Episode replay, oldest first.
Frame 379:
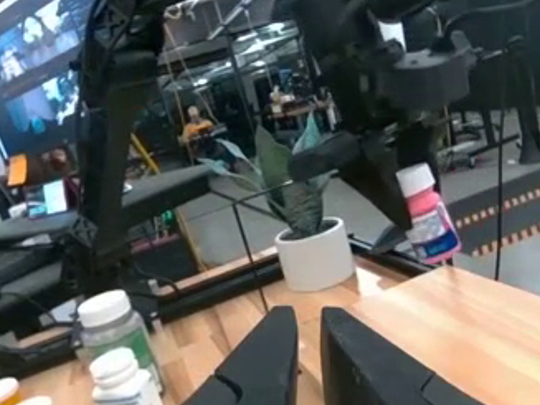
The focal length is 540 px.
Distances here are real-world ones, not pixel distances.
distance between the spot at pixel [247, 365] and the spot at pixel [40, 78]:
1.299 m.
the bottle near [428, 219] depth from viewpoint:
0.445 m.
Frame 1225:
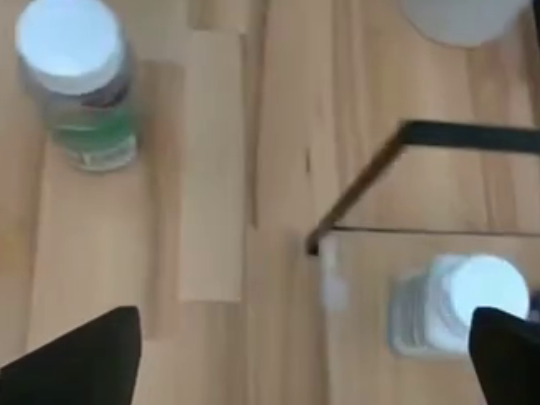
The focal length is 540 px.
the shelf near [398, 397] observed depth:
0.305 m.
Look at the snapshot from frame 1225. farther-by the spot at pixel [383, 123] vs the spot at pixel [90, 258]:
0.063 m.
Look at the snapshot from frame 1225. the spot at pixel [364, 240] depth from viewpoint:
0.332 m.
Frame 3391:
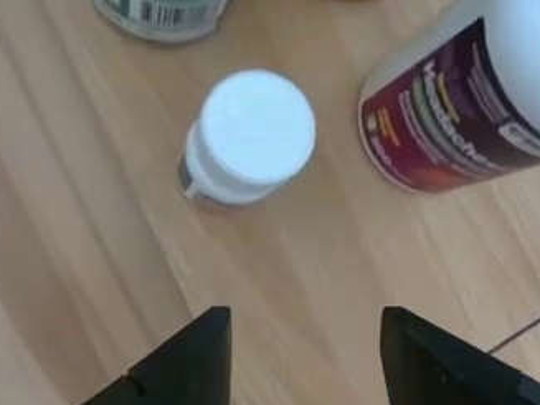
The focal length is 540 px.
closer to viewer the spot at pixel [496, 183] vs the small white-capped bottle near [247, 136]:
The small white-capped bottle near [247, 136].
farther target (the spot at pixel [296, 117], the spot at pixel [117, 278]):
The spot at pixel [117, 278].
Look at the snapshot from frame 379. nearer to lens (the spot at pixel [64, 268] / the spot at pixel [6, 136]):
The spot at pixel [64, 268].
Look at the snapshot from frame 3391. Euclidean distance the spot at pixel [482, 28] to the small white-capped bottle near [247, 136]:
0.073 m.
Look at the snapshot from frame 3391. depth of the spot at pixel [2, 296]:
0.228 m.
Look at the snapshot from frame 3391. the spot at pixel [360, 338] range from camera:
0.226 m.
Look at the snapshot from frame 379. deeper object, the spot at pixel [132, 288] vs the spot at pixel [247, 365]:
The spot at pixel [132, 288].
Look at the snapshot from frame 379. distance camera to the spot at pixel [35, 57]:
1.210 m.
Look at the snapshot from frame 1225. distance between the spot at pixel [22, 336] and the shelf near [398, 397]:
0.233 m.
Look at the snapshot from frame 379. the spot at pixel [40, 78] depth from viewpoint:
1.226 m.
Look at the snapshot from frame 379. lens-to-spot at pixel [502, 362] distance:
0.363 m.
